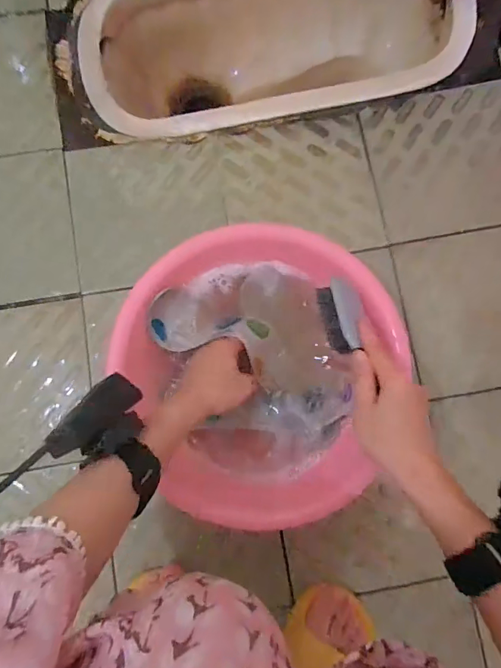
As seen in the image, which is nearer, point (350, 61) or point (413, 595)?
point (413, 595)

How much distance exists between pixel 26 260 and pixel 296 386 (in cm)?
36.7

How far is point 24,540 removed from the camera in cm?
23.6

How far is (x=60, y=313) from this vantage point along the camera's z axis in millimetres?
540

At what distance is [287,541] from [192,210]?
422mm

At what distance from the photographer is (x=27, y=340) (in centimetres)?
53.8

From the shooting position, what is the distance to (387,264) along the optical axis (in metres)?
0.543

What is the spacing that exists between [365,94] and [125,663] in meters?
0.636

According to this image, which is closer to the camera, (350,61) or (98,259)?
(98,259)

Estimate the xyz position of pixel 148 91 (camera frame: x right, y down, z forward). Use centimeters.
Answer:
(-17.6, -41.8, 72.7)

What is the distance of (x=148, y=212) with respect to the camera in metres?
0.549

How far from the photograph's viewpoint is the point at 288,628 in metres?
0.473

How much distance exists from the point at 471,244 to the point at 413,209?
0.086 m

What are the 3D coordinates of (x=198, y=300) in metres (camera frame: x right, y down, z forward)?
(-0.060, -0.039, 0.495)

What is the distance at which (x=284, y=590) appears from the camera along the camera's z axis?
49.6 centimetres

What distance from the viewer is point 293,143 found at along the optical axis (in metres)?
0.569

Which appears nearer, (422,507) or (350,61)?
(422,507)

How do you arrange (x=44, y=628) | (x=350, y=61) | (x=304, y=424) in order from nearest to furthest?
(x=44, y=628) → (x=304, y=424) → (x=350, y=61)

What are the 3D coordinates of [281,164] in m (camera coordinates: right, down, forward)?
(0.040, -0.224, 0.562)

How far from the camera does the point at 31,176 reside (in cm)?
53.4

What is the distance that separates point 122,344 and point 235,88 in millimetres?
602

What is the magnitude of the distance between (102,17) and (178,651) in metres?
0.737

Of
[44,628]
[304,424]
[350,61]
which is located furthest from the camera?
[350,61]
